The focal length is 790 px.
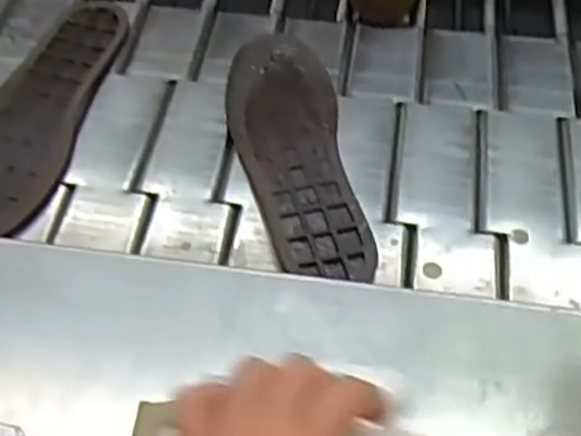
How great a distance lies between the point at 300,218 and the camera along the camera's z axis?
568 millimetres

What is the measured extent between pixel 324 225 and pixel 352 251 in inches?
1.20

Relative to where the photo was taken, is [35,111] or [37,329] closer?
[37,329]

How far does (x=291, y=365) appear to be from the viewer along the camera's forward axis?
339 mm

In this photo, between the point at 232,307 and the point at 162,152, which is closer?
the point at 232,307

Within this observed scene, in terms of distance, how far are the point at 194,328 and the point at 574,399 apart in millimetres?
221

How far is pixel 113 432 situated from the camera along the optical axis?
42.6 centimetres

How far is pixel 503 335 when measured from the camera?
0.468 m

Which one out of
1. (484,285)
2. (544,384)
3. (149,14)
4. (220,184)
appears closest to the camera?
(544,384)

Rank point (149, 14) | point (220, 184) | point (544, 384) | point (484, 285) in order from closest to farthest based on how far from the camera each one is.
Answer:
point (544, 384), point (484, 285), point (220, 184), point (149, 14)

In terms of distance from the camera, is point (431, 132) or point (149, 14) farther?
point (149, 14)

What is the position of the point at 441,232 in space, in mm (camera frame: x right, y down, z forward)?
(109, 10, 574)

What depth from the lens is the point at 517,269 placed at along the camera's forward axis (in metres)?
0.552

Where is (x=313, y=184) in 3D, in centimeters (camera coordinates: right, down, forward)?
(1.7, -2.5, 58.9)

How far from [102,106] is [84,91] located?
2.4 cm

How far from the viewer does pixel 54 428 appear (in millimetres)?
431

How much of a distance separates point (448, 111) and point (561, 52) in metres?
0.132

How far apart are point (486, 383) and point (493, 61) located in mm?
338

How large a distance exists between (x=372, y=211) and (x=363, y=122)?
0.092m

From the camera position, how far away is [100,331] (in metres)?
0.471

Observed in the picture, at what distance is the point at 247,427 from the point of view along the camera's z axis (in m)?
0.323

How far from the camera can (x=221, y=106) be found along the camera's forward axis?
65.1 cm

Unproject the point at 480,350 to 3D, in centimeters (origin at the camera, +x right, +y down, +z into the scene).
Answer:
(11.0, 7.7, 46.3)
